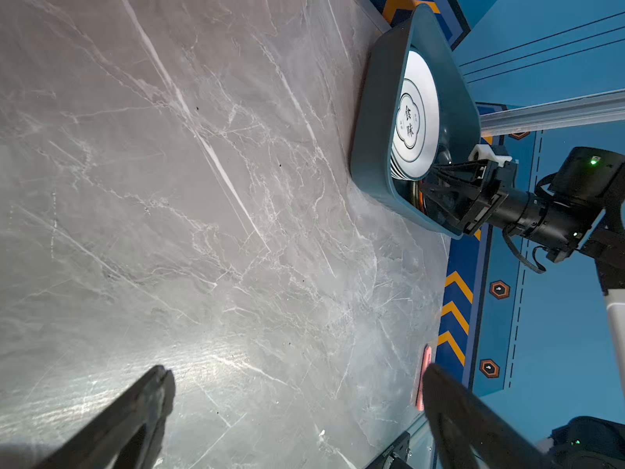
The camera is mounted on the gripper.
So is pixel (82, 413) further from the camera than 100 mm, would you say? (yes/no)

Yes.

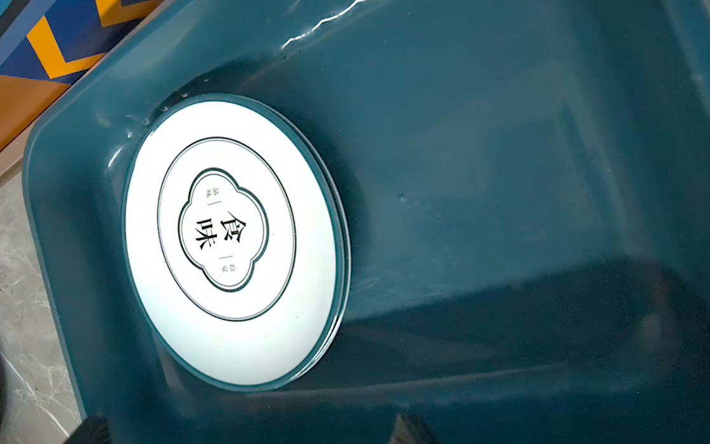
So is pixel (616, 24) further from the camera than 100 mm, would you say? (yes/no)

Yes.

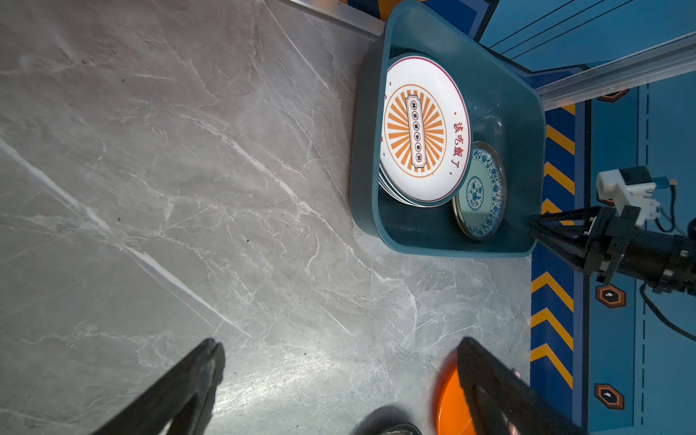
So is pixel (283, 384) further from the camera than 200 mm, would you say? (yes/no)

Yes.

